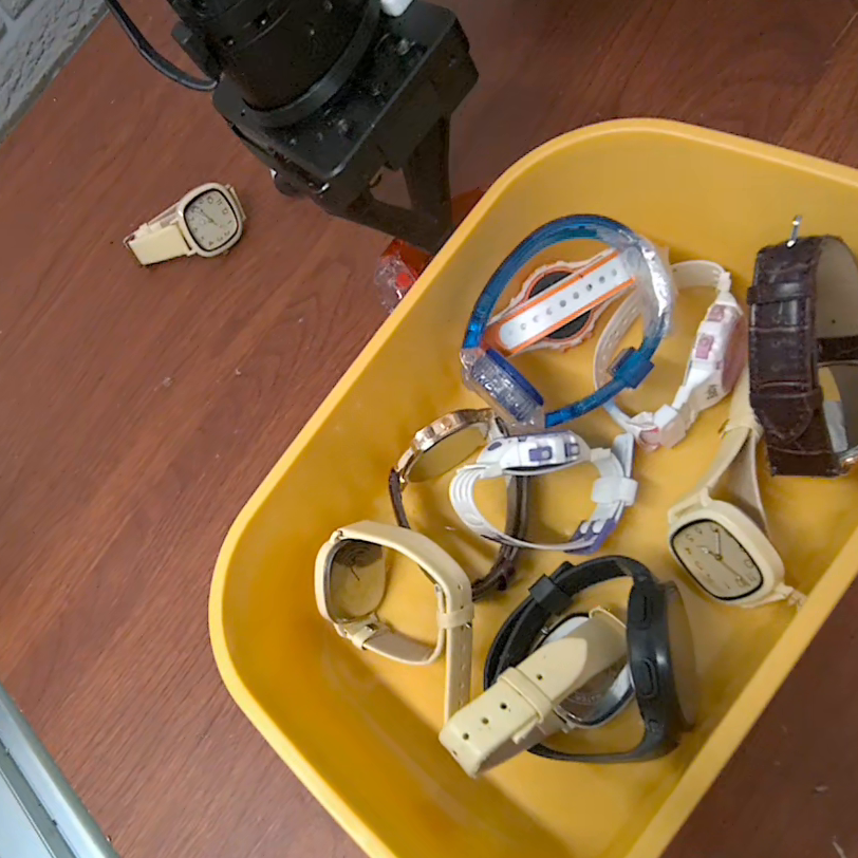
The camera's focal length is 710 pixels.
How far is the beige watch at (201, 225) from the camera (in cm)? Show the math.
Actual size ≈ 6.6 cm
Opposite edges: (146, 265), (237, 200)
Apparent size = sqrt((237 - 146)^2 + (265 - 200)^2) = 112 px
Depth = focal length * actual size / apparent size = 710 * 6.6 / 112 = 41.8 cm
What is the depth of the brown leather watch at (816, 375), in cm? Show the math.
Actual size ≈ 7.1 cm
Opposite edges: (815, 237), (818, 477)
Apparent size = sqrt((818 - 815)^2 + (477 - 237)^2) = 240 px
Depth = focal length * actual size / apparent size = 710 * 7.1 / 240 = 21.0 cm
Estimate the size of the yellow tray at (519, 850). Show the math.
Actual size ≈ 24.0 cm
Opposite edges: (343, 828), (832, 163)
Apparent size = sqrt((832 - 343)^2 + (828 - 163)^2) = 825 px
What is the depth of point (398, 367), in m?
0.277
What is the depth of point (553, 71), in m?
0.368
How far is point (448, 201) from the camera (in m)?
0.307
